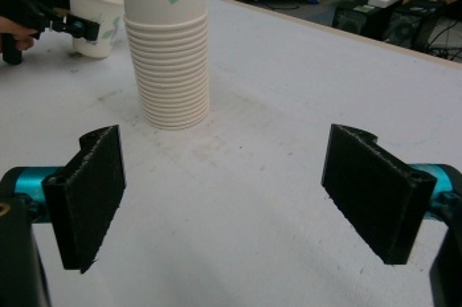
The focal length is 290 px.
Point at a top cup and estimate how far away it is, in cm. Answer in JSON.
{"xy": [148, 16], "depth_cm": 21.9}
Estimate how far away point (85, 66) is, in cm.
40.0
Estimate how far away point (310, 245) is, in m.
0.194
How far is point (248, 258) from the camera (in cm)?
18.9
